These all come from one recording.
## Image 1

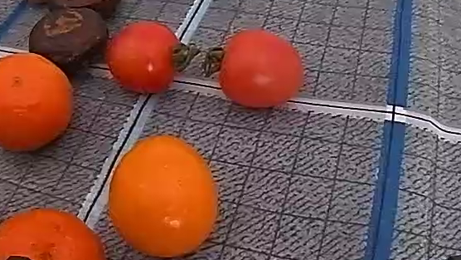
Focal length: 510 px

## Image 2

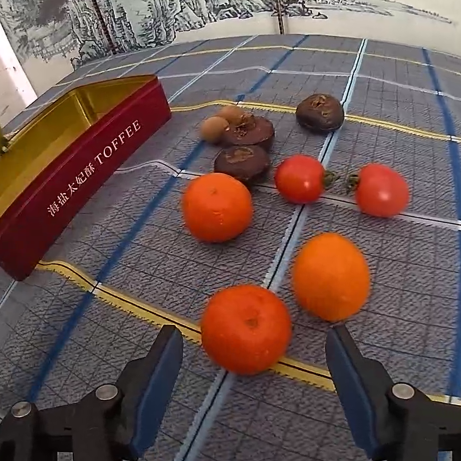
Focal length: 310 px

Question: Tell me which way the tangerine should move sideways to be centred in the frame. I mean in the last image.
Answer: left

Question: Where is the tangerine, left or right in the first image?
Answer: left

